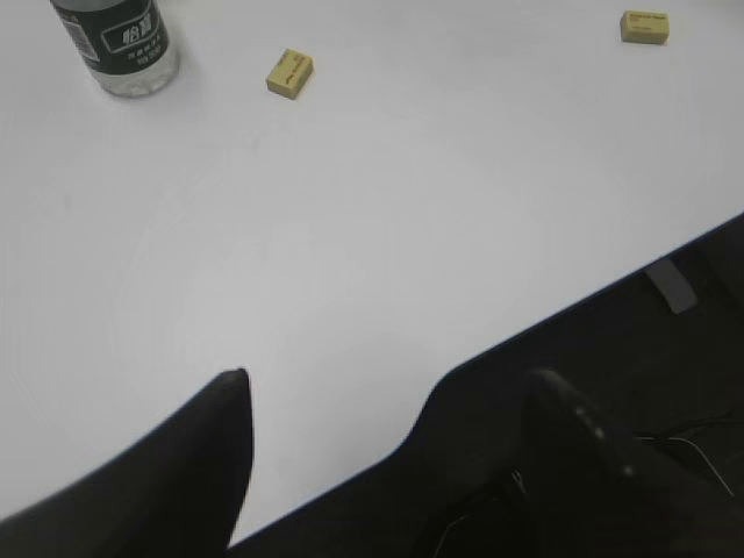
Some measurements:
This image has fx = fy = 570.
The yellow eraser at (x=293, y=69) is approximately 0.02 m in width.
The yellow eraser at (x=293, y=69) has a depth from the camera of 0.40 m.
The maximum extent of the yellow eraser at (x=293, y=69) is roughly 0.03 m.
